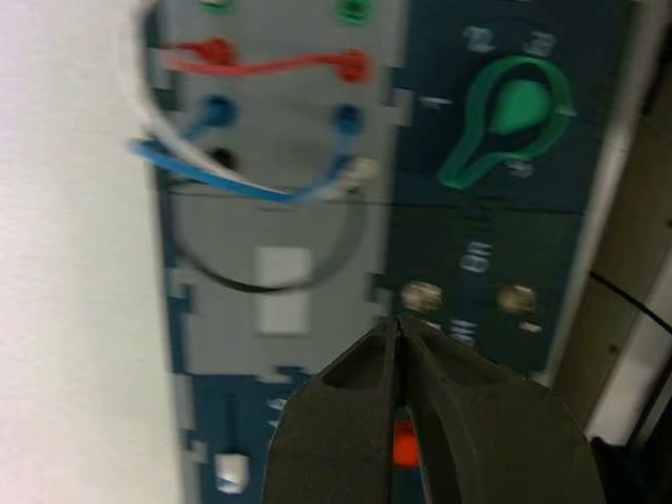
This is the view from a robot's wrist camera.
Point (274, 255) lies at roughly 0.23 m from the camera.
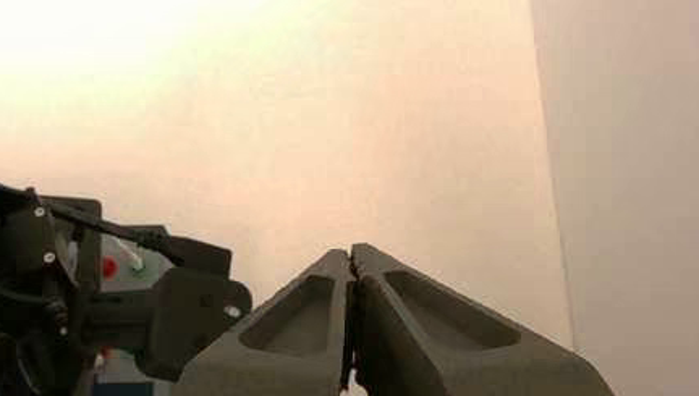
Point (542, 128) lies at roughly 0.65 m from the camera.
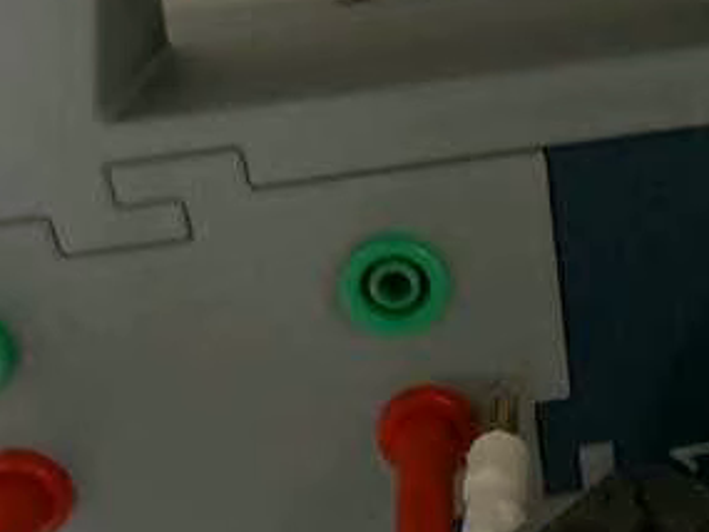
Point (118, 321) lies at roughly 0.15 m from the camera.
